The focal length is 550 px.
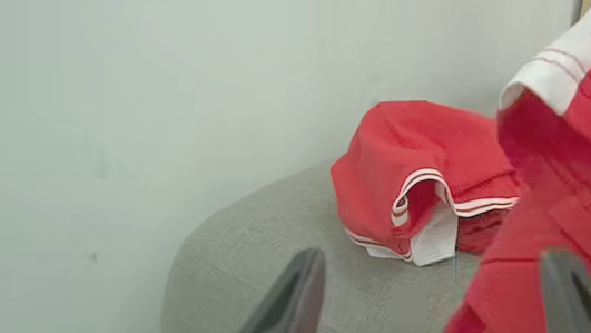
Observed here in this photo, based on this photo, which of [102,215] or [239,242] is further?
[102,215]

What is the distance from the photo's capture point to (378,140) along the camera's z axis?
0.476m

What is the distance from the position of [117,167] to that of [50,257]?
4.53 inches

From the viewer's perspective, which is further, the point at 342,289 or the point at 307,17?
the point at 307,17

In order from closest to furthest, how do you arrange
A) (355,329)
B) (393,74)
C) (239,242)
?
(355,329), (239,242), (393,74)

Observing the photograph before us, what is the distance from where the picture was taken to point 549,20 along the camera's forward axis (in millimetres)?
1354

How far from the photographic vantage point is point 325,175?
625 mm

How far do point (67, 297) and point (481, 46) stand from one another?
90.4cm

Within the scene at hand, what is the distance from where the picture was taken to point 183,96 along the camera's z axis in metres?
0.681

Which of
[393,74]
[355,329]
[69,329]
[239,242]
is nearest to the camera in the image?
[355,329]

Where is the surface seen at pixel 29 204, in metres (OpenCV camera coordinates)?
(-0.252, 0.040, 0.591)

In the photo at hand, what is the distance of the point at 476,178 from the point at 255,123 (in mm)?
391

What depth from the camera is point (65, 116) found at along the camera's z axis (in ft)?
1.952

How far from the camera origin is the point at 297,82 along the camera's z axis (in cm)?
79.8

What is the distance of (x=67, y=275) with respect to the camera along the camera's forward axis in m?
0.632

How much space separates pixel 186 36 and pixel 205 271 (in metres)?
0.281

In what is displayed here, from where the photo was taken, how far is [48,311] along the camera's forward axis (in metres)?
0.625

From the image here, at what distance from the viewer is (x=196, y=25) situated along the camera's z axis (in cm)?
66.9

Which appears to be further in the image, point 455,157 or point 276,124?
point 276,124

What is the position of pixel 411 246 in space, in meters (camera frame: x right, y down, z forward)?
(0.094, 0.064, 0.425)

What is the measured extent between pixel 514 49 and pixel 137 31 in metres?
0.930

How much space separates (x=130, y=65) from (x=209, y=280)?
253 millimetres

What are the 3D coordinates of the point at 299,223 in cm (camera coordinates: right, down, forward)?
(0.7, 5.4, 52.9)
